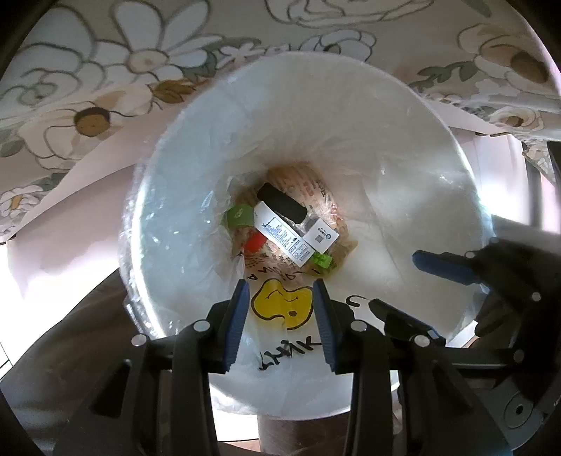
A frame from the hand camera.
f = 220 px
Can you estimate how far pixel <279, 95> is from pixel <297, 239> (cm)? Number only. 24.4
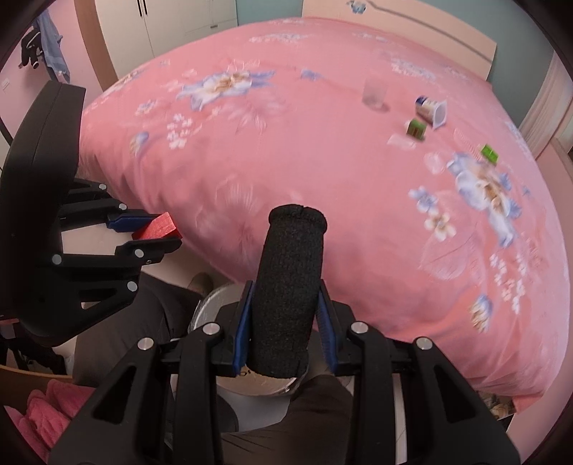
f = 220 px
Can you estimate how far pixel <175, 260> is from pixel <227, 165> (cm)? Number only. 61.8
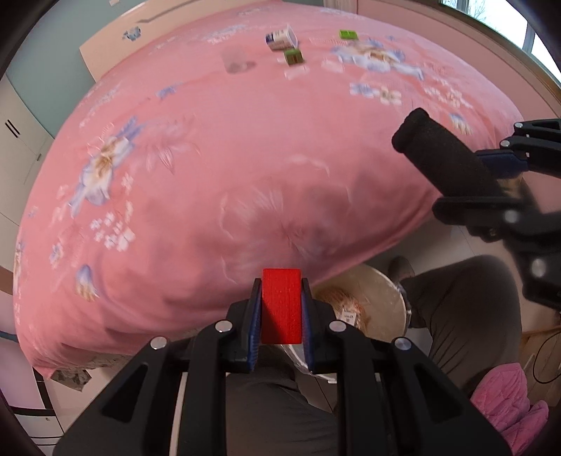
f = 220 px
Can you estimate how far pixel <445, 205> is from pixel <203, 159> (cm)? Number only. 24.0
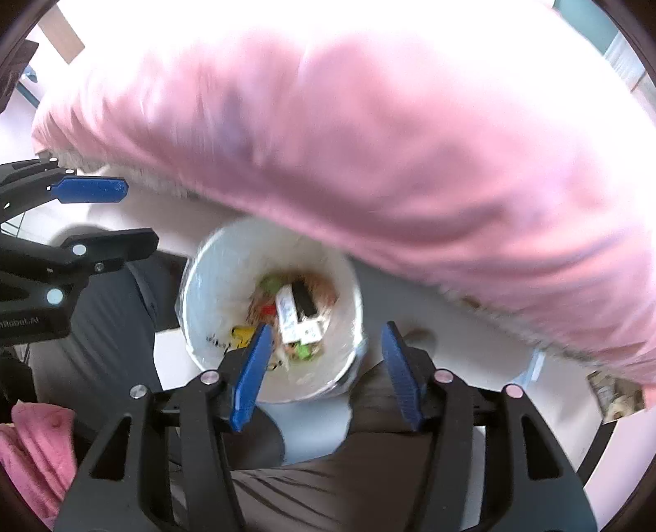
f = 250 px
Can you estimate how far pixel <466, 286> is from pixel <269, 92> (cm)? Number only. 18.4
